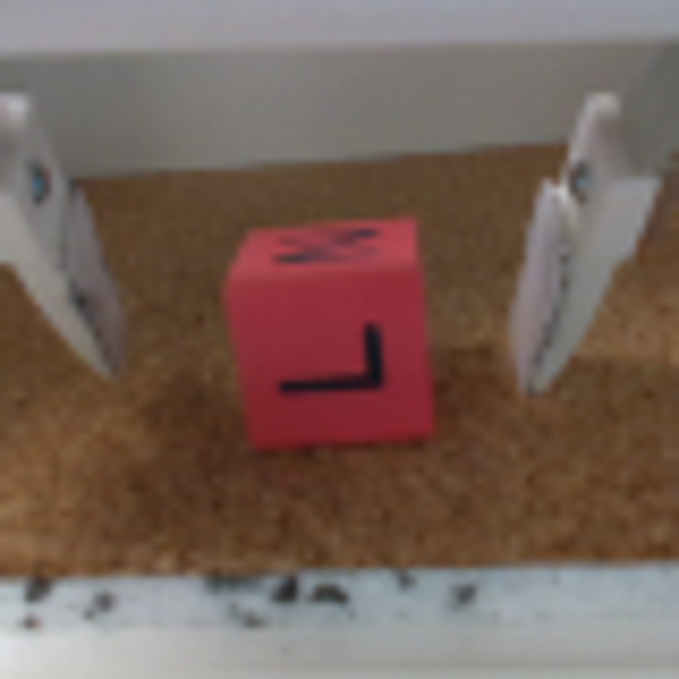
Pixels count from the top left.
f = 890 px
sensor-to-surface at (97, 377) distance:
0.211m
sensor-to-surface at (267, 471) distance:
0.164m
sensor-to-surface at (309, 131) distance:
0.422m
